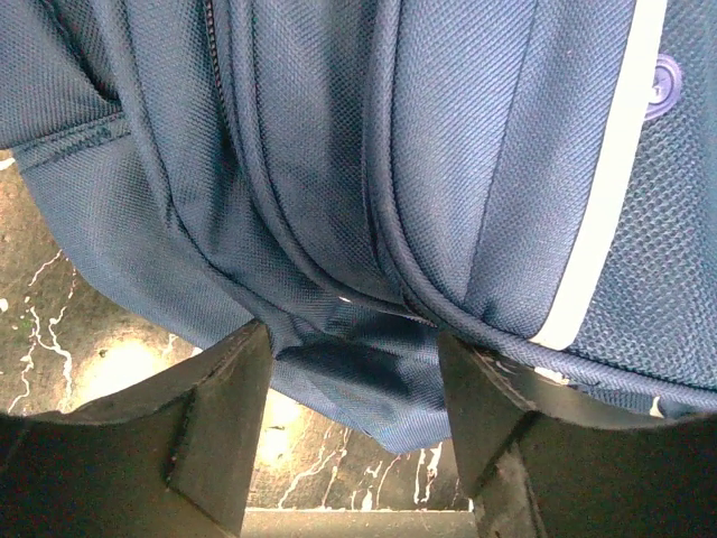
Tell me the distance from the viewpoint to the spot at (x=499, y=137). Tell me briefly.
Along the camera's viewing axis, the spot at (x=499, y=137) is 10.0 cm out.
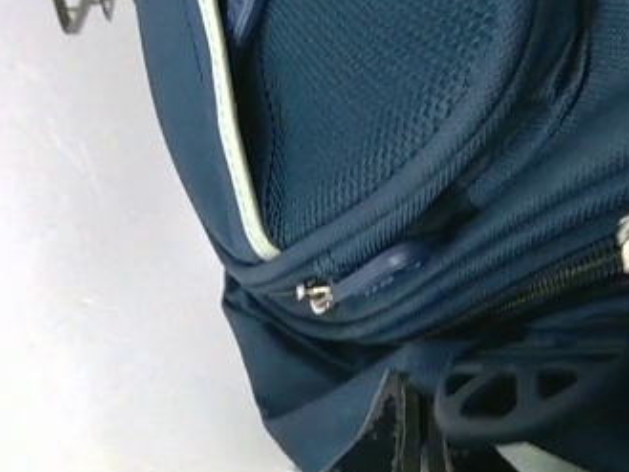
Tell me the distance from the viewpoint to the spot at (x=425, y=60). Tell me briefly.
Along the camera's viewing axis, the spot at (x=425, y=60) is 15.8 cm out.
